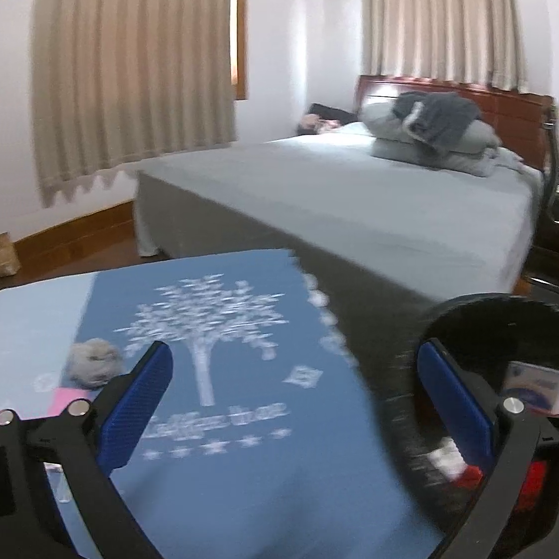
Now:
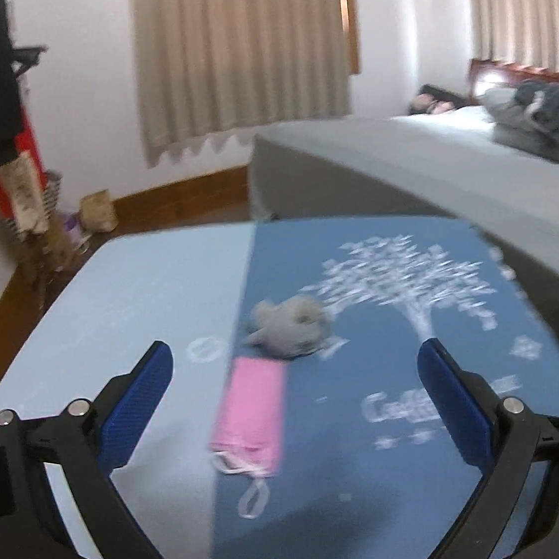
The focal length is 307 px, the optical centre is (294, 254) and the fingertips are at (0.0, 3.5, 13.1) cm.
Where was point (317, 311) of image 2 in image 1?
[104, 350]
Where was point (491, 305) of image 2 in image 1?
[276, 336]
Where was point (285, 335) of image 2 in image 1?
[84, 370]
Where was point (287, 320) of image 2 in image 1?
[83, 358]
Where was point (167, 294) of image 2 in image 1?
[25, 340]
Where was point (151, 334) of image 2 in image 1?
[12, 373]
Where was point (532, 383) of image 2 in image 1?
[302, 410]
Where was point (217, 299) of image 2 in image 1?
[57, 342]
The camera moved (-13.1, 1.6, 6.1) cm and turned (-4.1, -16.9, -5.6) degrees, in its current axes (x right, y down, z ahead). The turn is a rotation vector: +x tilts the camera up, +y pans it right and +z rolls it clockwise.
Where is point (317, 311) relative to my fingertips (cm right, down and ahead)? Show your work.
Match in image 1: (104, 350)
Lens distortion: too large to triangulate
Depth by eye ≈ 23.6 cm
Right of the camera = (x - centre x) · depth / focal length = (317 - 294) · 23.6 / 307 = 1.8 cm
Down from the camera = (y - centre y) · depth / focal length = (311 - 254) · 23.6 / 307 = 4.4 cm
Offset = (right, down, depth) - fingertips = (1.8, 4.4, 23.6) - (0.0, 3.5, 13.1) = (1.8, 0.9, 10.5) cm
Between the fingers? no
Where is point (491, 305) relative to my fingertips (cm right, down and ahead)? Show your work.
Match in image 1: (276, 336)
Lens distortion: too large to triangulate
Depth by eye ≈ 26.9 cm
Right of the camera ≈ 20.5 cm
Down from the camera ≈ 5.2 cm
Offset = (right, down, depth) - fingertips = (20.5, 5.2, 26.9) - (0.0, 3.5, 13.1) = (20.5, 1.7, 13.8) cm
Between the fingers? no
